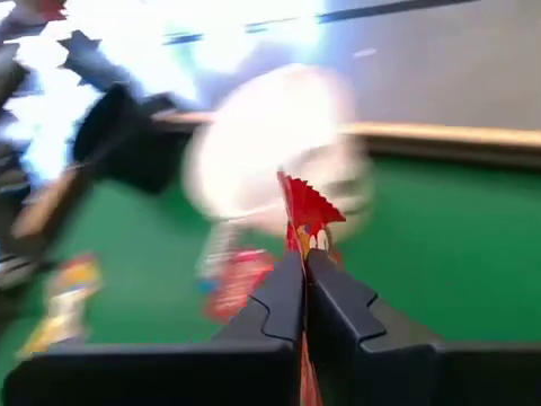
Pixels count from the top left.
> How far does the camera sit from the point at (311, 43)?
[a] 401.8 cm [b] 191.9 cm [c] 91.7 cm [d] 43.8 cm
[b]
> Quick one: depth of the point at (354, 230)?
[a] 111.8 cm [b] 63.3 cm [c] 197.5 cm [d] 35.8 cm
[d]
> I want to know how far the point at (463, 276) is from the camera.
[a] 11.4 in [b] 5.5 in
[a]
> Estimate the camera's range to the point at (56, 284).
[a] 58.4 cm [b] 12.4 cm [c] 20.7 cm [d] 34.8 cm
[a]
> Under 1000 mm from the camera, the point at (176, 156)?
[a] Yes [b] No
[a]
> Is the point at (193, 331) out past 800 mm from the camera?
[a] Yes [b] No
[b]
